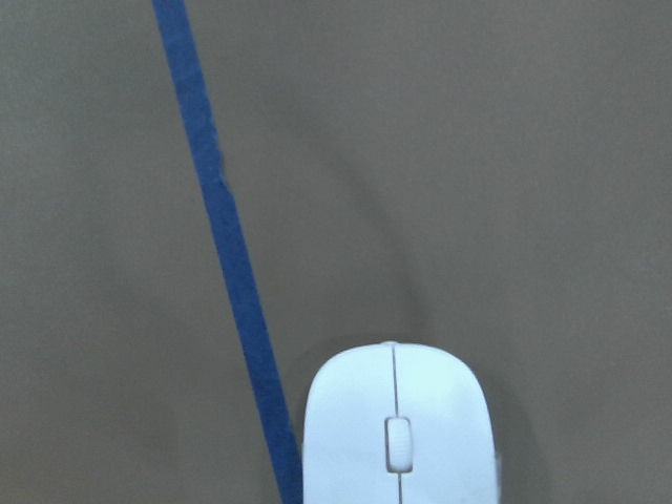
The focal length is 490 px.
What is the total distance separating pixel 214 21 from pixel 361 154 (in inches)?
2.54

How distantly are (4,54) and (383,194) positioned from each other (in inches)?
5.35

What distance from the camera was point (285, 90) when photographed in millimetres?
160

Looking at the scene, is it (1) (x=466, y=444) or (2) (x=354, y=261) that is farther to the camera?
(2) (x=354, y=261)

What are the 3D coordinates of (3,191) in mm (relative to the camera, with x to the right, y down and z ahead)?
(-115, -22, 167)

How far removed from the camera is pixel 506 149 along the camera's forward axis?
15.9 cm

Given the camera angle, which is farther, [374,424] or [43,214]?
[43,214]

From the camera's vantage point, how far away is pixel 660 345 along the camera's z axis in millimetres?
163

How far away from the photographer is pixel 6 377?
0.174m

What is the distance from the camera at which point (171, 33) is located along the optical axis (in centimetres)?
16.0

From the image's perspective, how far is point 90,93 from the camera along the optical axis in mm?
163

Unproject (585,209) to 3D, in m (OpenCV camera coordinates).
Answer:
(0.082, -0.015, 0.160)

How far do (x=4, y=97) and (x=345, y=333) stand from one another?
0.141m

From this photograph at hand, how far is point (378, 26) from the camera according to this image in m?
0.157

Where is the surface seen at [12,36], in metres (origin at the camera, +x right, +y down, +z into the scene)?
(-0.109, -0.073, 0.162)

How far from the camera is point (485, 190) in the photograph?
6.32 inches

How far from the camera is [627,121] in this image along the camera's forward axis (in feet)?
0.513

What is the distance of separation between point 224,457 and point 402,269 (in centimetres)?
9.2

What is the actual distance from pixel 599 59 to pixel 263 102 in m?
0.109

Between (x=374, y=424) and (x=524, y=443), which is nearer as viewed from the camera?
(x=374, y=424)

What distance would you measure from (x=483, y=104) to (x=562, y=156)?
1.21 inches
